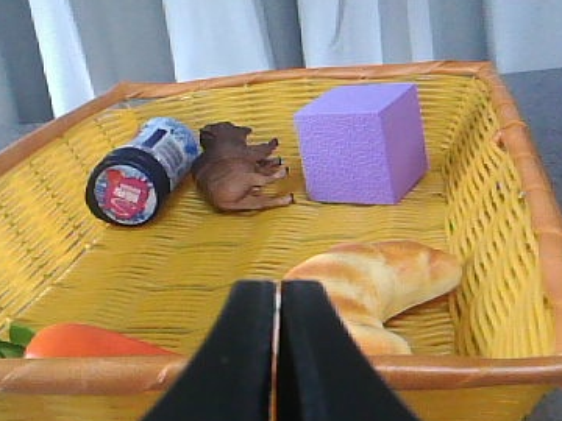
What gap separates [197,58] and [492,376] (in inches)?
24.95

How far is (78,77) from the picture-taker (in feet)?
2.597

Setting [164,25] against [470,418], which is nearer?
[470,418]

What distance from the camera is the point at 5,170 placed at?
16.86 inches

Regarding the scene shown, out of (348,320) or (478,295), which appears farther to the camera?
(478,295)

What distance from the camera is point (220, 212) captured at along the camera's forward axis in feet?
1.623

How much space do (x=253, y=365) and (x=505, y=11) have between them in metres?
0.698

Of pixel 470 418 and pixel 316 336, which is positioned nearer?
pixel 316 336

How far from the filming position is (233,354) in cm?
9.0

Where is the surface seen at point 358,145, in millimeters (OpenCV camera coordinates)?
(46, -39, 457)

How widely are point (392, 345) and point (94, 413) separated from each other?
0.346 ft

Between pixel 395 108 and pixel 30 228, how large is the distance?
0.222m

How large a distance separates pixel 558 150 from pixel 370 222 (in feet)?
0.561

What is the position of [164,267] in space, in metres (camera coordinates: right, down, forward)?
(-0.066, 0.032, 0.438)

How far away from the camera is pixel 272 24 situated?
0.772 meters

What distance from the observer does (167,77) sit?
0.834m

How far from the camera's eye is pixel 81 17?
0.765 metres

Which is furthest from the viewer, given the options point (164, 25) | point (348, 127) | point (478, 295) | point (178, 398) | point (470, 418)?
point (164, 25)

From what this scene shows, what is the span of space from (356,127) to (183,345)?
17.1 cm

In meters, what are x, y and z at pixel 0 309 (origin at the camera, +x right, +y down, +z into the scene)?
(-0.138, 0.049, 0.386)

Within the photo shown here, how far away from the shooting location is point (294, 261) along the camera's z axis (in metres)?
0.423

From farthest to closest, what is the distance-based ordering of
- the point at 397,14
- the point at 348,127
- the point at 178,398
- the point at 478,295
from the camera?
the point at 397,14 → the point at 348,127 → the point at 478,295 → the point at 178,398

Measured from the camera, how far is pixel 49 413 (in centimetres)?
23.0
